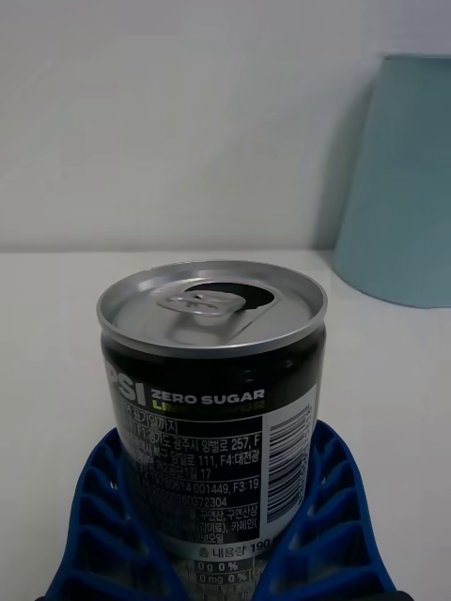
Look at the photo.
far object the spot at pixel <16, 58> vs the spot at pixel <85, 227>:
the spot at pixel <85, 227>
far object the spot at pixel <48, 404> vs the spot at pixel <391, 356>:
the spot at pixel <391, 356>
far object the spot at pixel <382, 464> vs the spot at pixel <435, 337>:
the spot at pixel <435, 337>
the spot at pixel <92, 346> distance to camera:
12.4 inches
